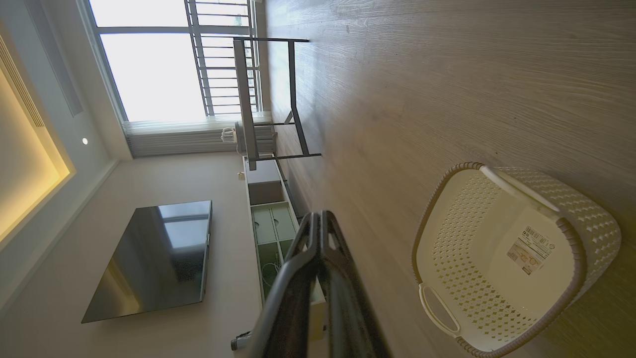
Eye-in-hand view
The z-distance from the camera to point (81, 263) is 189 centimeters.
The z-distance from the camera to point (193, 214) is 232 centimeters.
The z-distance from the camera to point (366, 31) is 88 centimeters.
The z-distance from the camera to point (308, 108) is 175 centimeters.
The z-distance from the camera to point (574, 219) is 28 centimeters.
